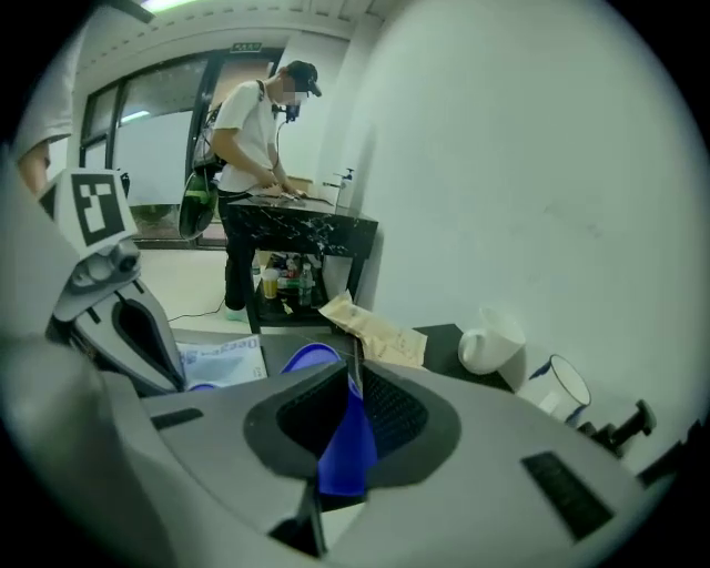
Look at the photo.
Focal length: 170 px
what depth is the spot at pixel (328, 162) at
123.0 cm, roughly.
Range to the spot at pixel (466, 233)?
The camera is 27.1 cm from the spot at pixel (466, 233).
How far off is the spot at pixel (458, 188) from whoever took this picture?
28.1 cm or so.
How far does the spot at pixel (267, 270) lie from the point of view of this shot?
I'd estimate 77.5 cm.
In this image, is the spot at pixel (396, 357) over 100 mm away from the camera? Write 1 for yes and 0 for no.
1
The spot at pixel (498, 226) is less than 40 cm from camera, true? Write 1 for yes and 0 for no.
1
